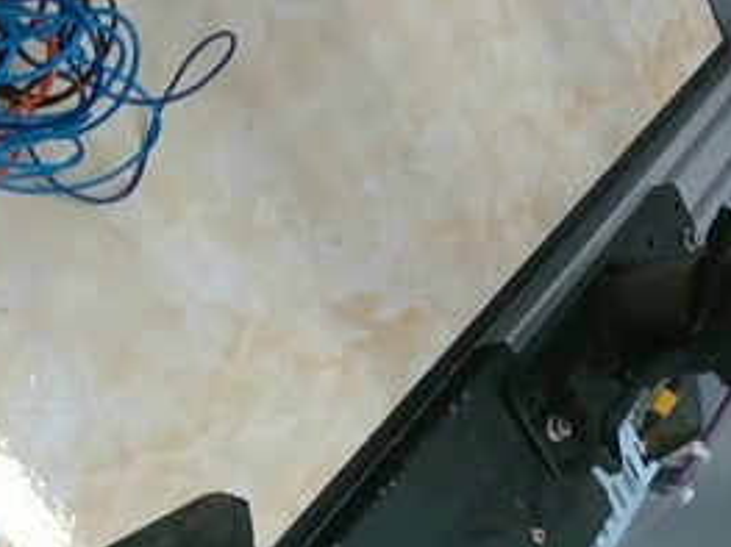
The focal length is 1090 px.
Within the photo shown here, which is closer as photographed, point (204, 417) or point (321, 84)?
point (204, 417)

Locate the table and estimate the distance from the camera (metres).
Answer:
[348, 43], 0.473 metres

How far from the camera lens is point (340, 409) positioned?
0.439m

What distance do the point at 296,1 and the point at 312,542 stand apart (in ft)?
0.705

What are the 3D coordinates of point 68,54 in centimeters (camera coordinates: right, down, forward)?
(-8.1, -6.0, 32.9)

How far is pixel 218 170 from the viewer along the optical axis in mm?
419

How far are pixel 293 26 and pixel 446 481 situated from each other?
19.9 cm

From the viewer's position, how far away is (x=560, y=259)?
0.549m

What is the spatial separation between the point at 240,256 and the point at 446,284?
4.32 inches

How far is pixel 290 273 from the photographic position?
17.06 inches

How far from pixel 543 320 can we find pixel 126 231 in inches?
8.68

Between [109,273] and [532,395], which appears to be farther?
[532,395]

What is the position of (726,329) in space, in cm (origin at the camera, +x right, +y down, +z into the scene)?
(16.2, 2.4, 47.2)

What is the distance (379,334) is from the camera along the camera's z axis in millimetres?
459

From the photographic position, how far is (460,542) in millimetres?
467

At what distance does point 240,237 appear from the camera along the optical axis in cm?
42.1

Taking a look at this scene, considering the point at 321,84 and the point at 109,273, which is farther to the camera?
the point at 321,84

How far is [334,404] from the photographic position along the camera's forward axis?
439 millimetres
